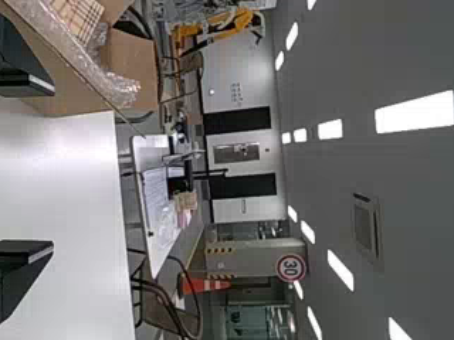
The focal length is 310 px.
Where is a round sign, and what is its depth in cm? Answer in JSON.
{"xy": [291, 267], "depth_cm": 475.8}
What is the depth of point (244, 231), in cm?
1044.3
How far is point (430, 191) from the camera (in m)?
2.62
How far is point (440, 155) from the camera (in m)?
2.46
